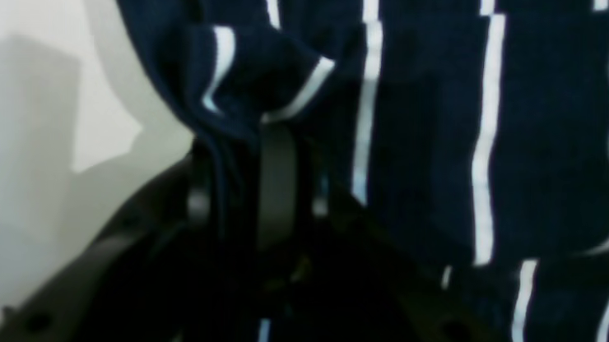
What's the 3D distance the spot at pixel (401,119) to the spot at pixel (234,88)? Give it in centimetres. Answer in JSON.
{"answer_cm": 5.1}
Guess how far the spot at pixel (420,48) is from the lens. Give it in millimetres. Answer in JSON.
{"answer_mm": 129}
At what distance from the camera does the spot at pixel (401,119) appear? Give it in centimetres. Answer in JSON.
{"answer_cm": 13.1}
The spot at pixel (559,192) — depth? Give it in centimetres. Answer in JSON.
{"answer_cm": 14.8}
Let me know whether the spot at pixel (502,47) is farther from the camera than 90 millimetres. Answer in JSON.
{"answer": true}
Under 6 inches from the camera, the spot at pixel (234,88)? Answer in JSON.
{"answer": true}
